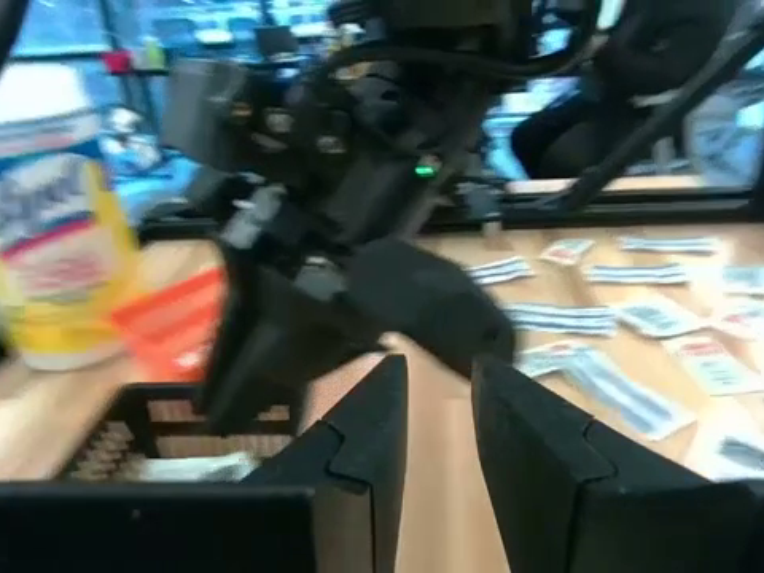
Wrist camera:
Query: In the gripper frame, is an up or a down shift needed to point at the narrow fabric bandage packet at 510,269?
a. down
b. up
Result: a
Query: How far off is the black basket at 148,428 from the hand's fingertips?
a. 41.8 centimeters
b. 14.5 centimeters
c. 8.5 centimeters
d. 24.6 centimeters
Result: d
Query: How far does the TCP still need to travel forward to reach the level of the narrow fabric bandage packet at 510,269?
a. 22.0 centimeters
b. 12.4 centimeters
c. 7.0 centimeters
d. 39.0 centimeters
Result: d
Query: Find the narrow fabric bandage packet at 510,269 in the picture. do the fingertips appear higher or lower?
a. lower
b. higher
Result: a
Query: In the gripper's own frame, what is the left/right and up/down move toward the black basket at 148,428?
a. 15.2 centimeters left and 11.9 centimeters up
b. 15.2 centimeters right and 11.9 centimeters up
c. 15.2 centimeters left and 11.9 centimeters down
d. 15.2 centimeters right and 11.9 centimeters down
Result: c
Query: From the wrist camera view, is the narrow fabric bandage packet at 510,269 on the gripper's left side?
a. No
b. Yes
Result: a
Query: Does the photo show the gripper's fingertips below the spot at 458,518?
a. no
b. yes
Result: a
